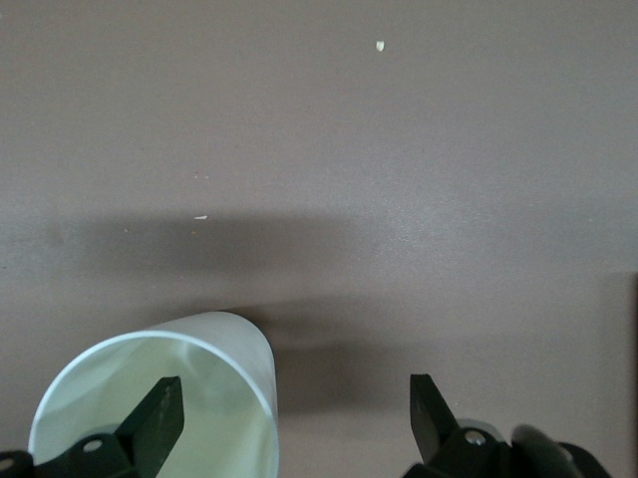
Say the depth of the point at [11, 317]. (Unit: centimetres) 19.4
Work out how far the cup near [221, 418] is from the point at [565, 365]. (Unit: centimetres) 17.8
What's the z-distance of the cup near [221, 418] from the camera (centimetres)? 19.5
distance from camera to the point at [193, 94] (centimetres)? 19.4
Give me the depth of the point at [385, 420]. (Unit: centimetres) 19.6
